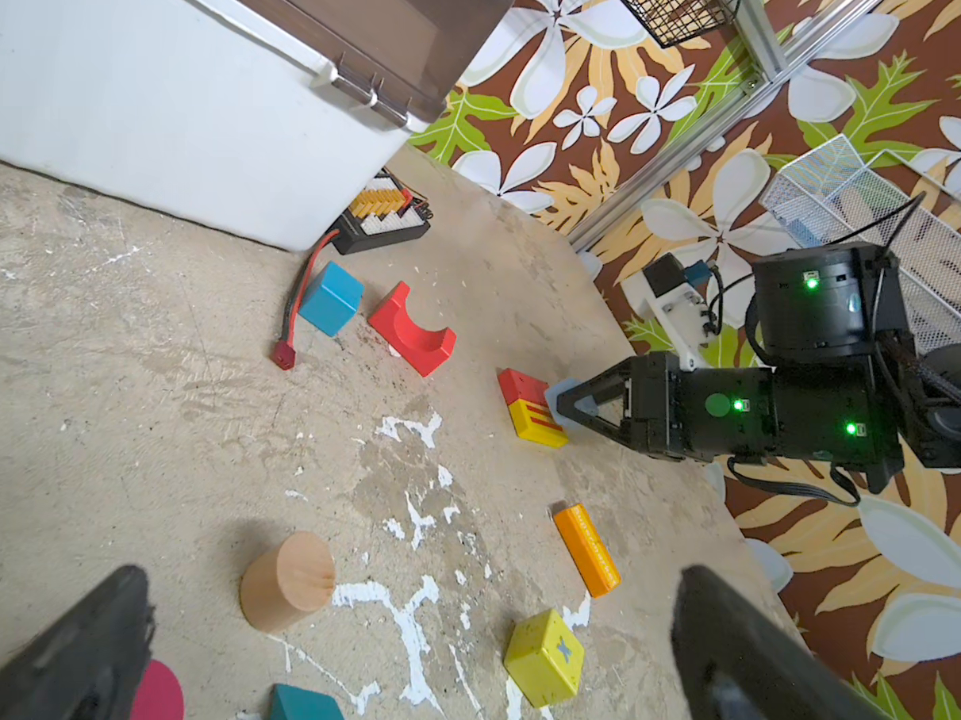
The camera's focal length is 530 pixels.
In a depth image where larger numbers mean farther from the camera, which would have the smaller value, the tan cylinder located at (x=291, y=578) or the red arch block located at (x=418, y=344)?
the tan cylinder

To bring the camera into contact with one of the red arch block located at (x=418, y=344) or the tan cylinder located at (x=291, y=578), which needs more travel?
the red arch block

